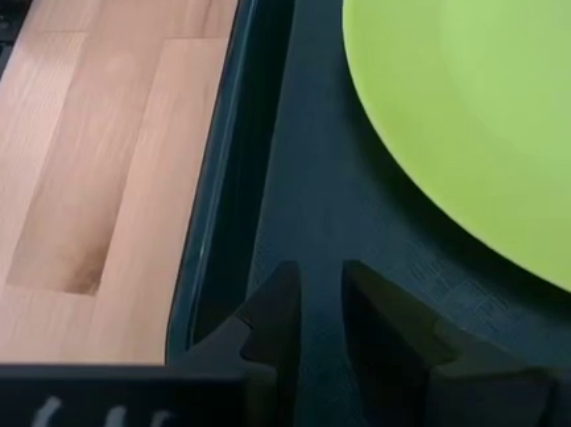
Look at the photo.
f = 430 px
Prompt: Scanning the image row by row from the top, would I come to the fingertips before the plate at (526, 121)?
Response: no

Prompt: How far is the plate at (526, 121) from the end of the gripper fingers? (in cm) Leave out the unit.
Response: 10.1

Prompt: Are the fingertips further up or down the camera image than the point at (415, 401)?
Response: up

